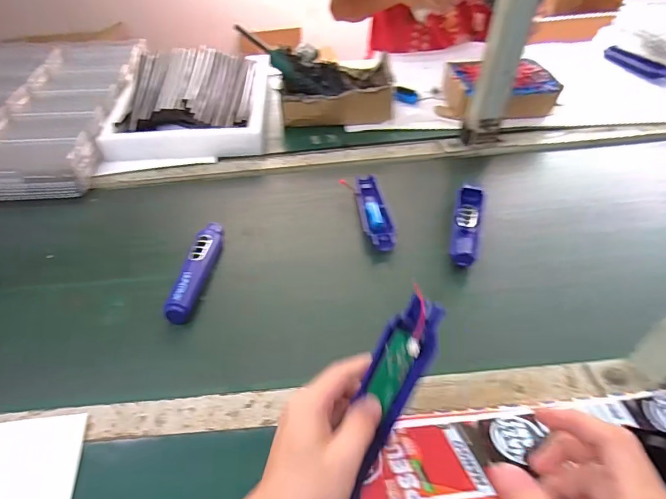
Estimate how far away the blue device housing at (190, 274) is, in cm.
57.5
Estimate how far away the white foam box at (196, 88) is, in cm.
88.4
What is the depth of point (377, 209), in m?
0.624
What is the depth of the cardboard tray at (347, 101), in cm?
84.6
